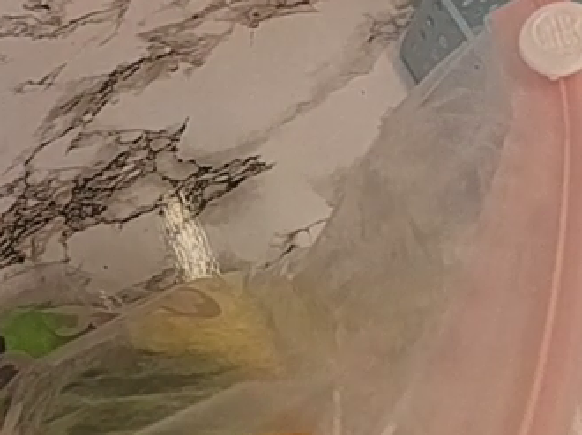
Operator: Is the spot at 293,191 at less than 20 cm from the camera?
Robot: No.
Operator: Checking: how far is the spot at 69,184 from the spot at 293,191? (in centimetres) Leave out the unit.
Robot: 13
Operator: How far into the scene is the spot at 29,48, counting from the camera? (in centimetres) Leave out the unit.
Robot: 35
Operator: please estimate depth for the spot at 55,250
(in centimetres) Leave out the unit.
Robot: 32
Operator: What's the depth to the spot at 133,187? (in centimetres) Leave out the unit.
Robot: 33
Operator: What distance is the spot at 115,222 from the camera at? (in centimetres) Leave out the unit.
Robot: 33
